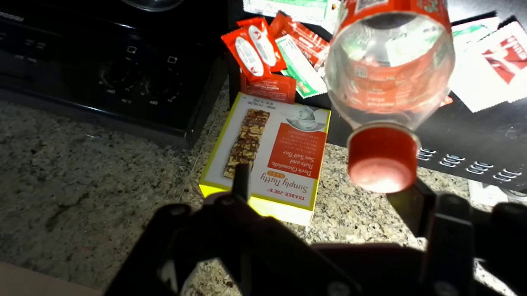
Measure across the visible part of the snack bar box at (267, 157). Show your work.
Physical span ~ 13.4 cm
Edges: (214, 147), (320, 168)
Span in the image = sqrt((320 - 214)**2 + (168 - 147)**2) = 108 px
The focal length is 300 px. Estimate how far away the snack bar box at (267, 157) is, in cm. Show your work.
Depth = focal length * physical span / span in the image = 300 * 13.4 / 108 = 37.2 cm
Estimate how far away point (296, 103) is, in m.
0.429
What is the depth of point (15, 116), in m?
0.545
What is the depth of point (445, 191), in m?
0.560
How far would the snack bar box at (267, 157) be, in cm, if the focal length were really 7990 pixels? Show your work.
Depth = focal length * physical span / span in the image = 7990 * 13.4 / 108 = 991.4 cm
